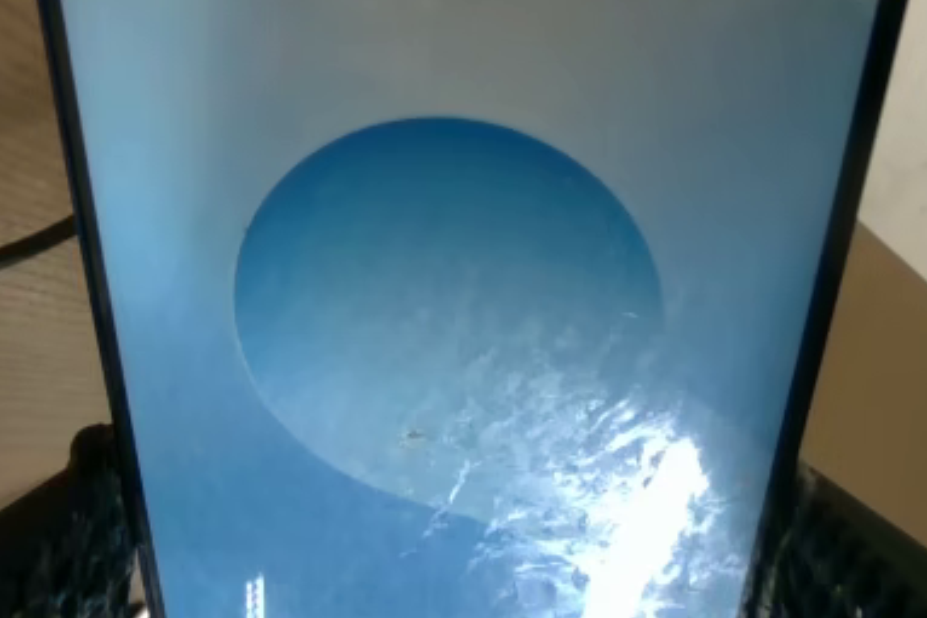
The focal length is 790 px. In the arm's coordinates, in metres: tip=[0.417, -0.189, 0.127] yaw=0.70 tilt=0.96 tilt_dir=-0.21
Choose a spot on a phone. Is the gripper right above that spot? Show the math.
Phone: at (473, 30)
Spot straight below the gripper: (453, 504)
Offset right in the image ≈ 0.025 m
Offset up in the image ≈ 0.044 m
Image right, in the arm's axes = (cos(yaw), sin(yaw)) = (cos(0.70), sin(0.70)) = (0.765, 0.644)
Image up, in the arm's axes = (-sin(yaw), cos(yaw)) = (-0.644, 0.765)
Move = offset right × image right + offset up × image up = 0.025 × (0.765, 0.644) + 0.044 × (-0.644, 0.765) = (-0.009, 0.050) m
Target = tip + move = (0.417, -0.189) + (-0.009, 0.050) = (0.408, -0.139) m
Length of the move = √((-0.009)² + 0.050²) = 0.051 m
Lined up (within 0.02 m)? 0.051 ≥ 0.02, so no
